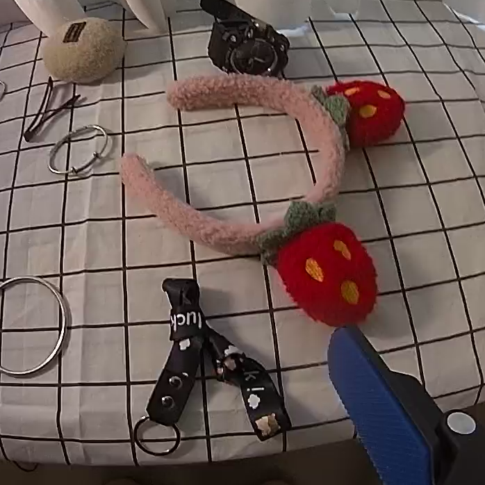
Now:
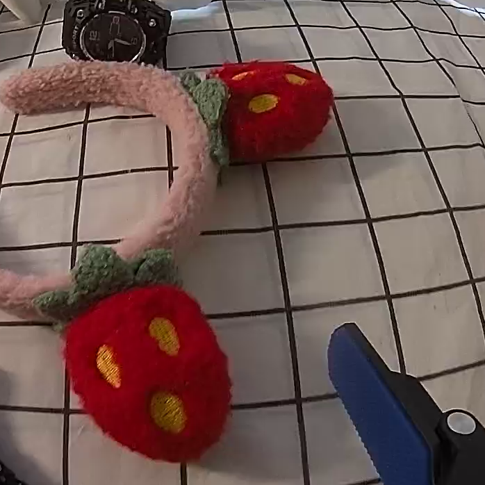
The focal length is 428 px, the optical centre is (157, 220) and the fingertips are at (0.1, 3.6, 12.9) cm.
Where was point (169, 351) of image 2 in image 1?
[347, 257]
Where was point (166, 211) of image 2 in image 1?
[326, 179]
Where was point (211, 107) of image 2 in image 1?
[340, 114]
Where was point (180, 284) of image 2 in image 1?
[340, 222]
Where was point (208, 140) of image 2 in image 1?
[340, 135]
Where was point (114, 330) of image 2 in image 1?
[316, 248]
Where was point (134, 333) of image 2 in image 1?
[327, 249]
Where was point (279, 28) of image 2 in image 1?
[355, 46]
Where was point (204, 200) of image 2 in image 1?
[342, 172]
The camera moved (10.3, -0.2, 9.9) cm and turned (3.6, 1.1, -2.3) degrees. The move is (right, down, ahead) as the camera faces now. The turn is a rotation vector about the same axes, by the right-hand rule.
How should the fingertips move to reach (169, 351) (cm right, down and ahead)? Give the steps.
In image 1: (347, 257)
Lens distortion: too large to triangulate
Estimated depth ≈ 13.7 cm
Right of the camera = (x - centre x) × depth / focal length = (169 - 157) × 13.7 / 428 = 0.4 cm
Down from the camera = (y - centre y) × depth / focal length = (351 - 220) × 13.7 / 428 = 4.2 cm
From the fingertips = (right, down, depth) - fingertips = (0.4, 4.2, 13.7) - (0.1, 3.6, 12.9) = (0.3, 0.6, 0.8) cm
Between the fingers? maybe
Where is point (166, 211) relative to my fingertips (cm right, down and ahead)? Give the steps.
In image 1: (326, 179)
Lens distortion: too large to triangulate
Estimated depth ≈ 16.8 cm
Right of the camera = (x - centre x) × depth / focal length = (166 - 157) × 16.8 / 428 = 0.4 cm
Down from the camera = (y - centre y) × depth / focal length = (211 - 220) × 16.8 / 428 = -0.4 cm
From the fingertips = (right, down, depth) - fingertips = (0.4, -0.4, 16.8) - (0.1, 3.6, 12.9) = (0.3, -4.0, 3.9) cm
Between the fingers? no
